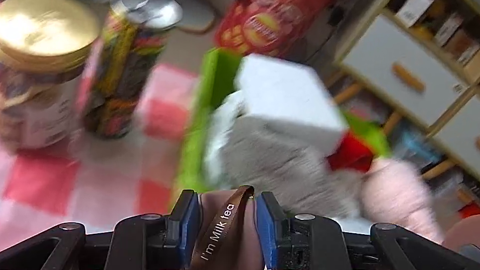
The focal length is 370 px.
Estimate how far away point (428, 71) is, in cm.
94.7
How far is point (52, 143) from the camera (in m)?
0.28
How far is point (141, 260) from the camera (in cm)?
7.9
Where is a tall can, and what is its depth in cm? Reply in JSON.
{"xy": [141, 18], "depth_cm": 26.1}
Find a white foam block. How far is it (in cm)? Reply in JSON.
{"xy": [284, 94], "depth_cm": 29.7}
